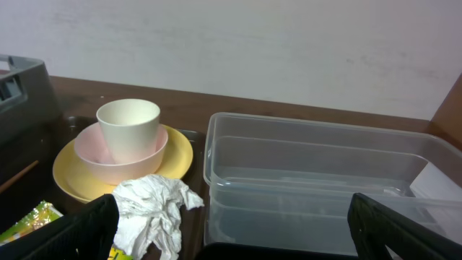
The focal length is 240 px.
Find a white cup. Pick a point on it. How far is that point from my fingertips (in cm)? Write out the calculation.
Where the fingertips would meet: pixel (228, 215), depth ≈ 9.5 cm
White cup: pixel (127, 116), depth ≈ 32.2 cm
Ahead = object depth - fingertip depth = 32.2 - 9.5 = 22.7 cm
Right of the fingertips ≈ -14.0 cm
Down from the fingertips ≈ -5.2 cm
Distance = √(ahead² + right² + down²) = √(22.7² + (-14.0)² + (-5.2)²) = 27.2 cm
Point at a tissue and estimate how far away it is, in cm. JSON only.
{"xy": [151, 196], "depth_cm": 25.5}
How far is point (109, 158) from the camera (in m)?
0.326
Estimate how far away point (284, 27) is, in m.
0.528
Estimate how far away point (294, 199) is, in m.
0.206
